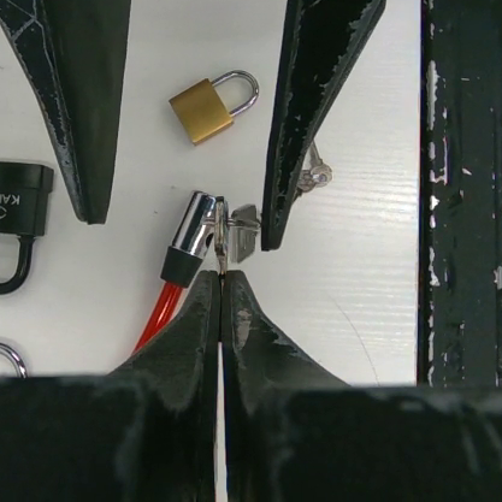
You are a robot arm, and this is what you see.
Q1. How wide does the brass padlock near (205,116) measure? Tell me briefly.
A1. Looks like 35mm.

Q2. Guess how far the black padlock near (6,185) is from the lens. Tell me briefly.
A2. The depth is 343mm.

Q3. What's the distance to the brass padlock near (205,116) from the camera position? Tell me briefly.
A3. I'd estimate 350mm.

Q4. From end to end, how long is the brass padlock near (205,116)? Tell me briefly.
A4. It's 59mm long.

